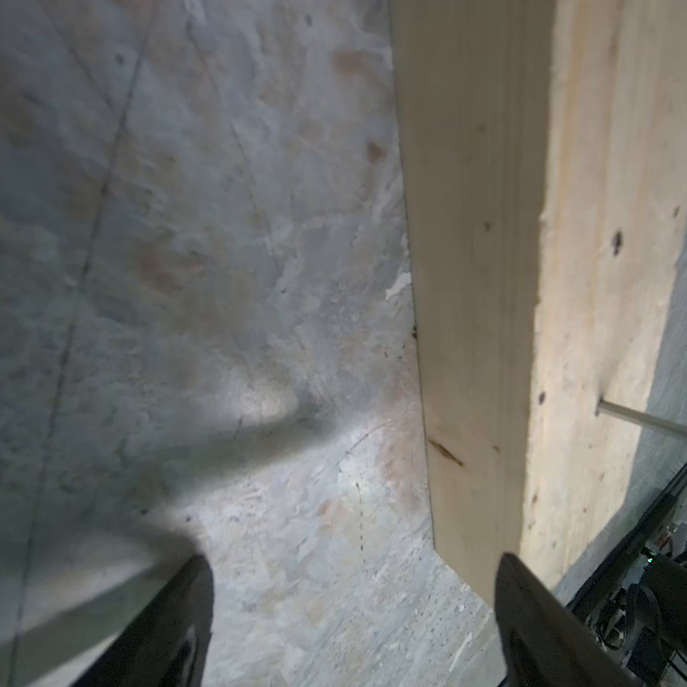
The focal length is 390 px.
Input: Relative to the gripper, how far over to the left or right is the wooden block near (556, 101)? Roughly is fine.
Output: Estimate: 0.03 m to the right.
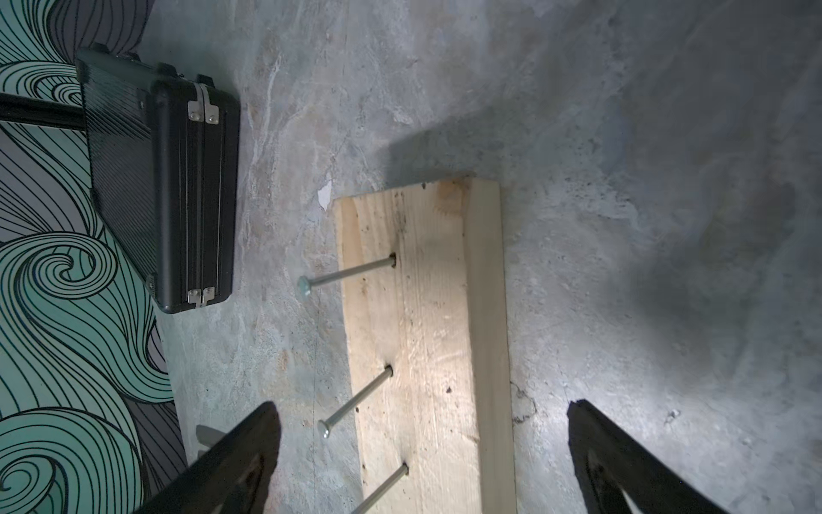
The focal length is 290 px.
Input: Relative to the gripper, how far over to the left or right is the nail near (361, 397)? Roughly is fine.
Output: Estimate: 0.03 m to the left.
